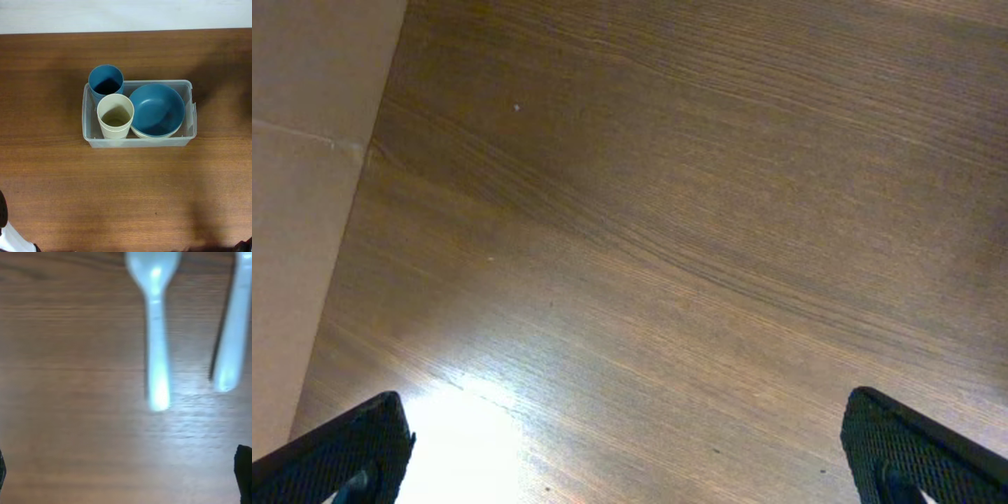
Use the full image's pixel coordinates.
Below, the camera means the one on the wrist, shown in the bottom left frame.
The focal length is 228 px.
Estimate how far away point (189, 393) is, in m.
0.207
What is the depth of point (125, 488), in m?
0.282
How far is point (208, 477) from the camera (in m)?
0.262
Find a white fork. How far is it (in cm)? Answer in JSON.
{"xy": [235, 322], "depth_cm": 16.9}
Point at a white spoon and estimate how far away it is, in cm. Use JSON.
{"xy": [154, 329], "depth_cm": 17.7}
